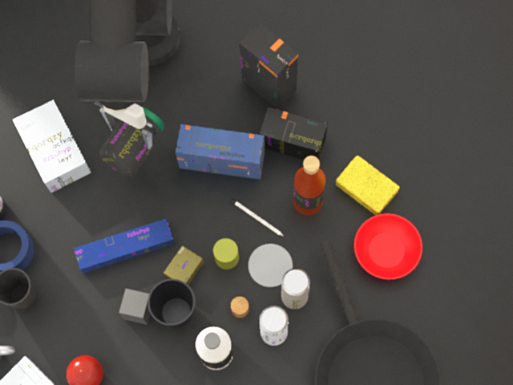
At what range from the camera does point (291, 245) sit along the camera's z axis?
2082mm

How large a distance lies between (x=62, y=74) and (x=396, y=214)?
30.45 inches

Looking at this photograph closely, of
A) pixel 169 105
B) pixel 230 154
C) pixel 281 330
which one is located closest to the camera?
pixel 281 330

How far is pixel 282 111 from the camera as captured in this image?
209.2 centimetres

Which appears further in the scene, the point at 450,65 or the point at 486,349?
the point at 450,65

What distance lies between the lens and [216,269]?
81.50 inches

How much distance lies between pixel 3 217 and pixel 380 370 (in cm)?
82.4

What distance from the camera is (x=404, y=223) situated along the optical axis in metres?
2.06

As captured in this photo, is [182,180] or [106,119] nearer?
[106,119]

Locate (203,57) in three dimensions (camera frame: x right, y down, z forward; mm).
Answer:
(-114, -292, 2216)

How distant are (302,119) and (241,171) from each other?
0.533ft

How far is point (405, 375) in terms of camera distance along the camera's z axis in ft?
6.54

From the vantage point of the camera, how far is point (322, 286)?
80.89 inches

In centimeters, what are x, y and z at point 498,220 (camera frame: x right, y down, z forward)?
(49.4, 5.6, 209.0)

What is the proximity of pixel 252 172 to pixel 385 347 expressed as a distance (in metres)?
0.44

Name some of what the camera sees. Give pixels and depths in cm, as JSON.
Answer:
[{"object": "box", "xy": [183, 265], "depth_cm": 204.1}, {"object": "sponge", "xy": [366, 185], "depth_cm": 208.4}]

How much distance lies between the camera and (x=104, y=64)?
5.575ft

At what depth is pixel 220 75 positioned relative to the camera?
7.224 ft
